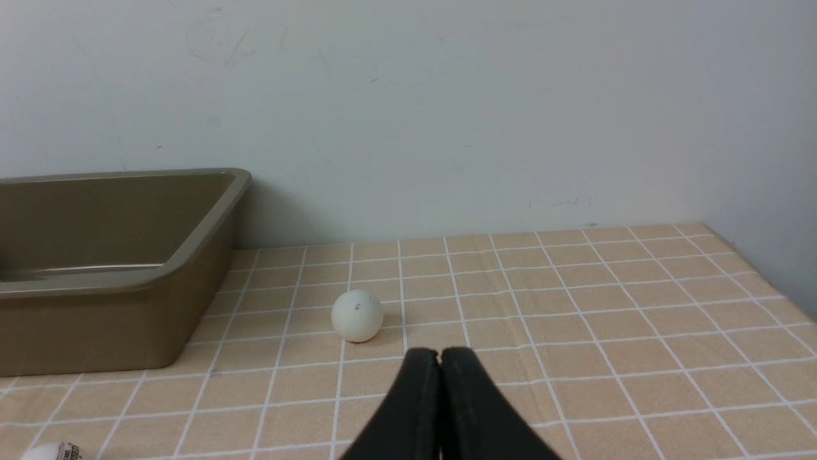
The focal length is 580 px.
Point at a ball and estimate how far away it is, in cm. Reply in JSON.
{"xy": [355, 308], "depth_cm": 42.4}
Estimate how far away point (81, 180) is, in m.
0.547
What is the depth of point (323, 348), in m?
0.440
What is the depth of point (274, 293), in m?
0.518
